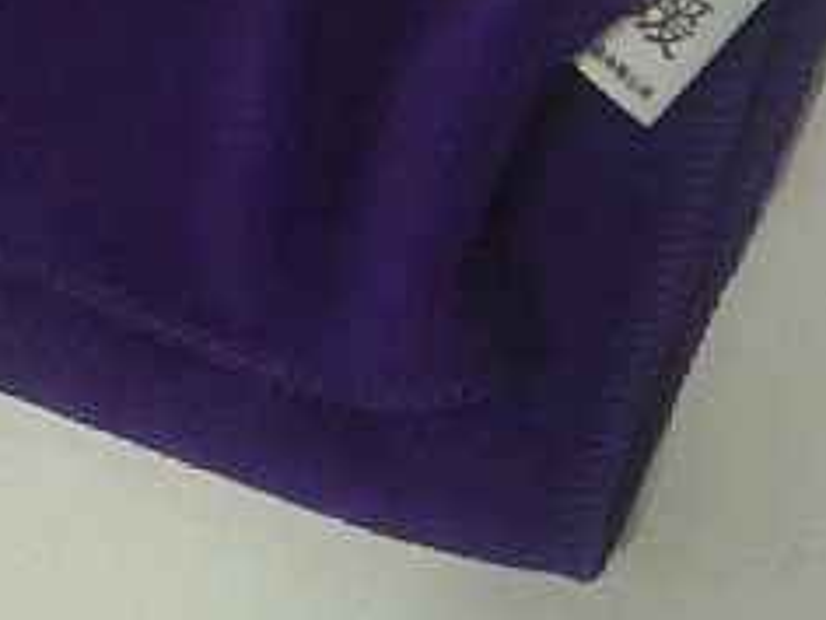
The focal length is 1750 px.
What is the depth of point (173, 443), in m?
0.286
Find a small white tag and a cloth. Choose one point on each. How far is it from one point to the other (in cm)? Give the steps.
Small white tag: pixel (645, 61), depth ≈ 27.2 cm
Cloth: pixel (99, 54), depth ≈ 28.0 cm
Difference in the image plane ≈ 8.6 cm
Depth difference = 28.0 - 27.2 = 0.8 cm
Total distance = √(difference in the image plane² + depth difference²) = √(8.6² + 0.8²) = 8.6 cm
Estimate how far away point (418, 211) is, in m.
0.278
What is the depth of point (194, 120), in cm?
28.0
